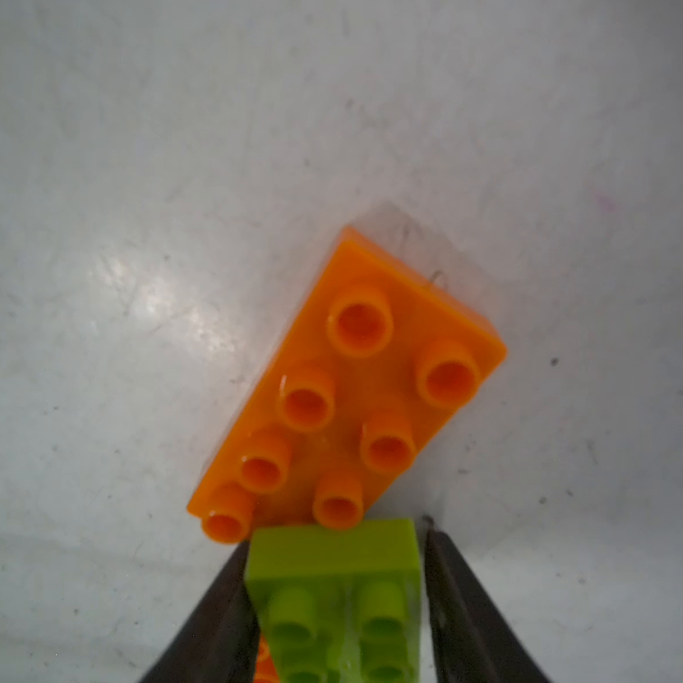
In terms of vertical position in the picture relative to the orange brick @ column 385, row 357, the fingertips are further down.
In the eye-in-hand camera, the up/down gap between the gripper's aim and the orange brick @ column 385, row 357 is 56 mm up.
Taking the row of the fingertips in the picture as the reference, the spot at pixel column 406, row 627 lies below it.
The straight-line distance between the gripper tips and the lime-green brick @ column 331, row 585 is 21 mm.
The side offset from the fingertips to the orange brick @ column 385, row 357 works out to 6 mm right.
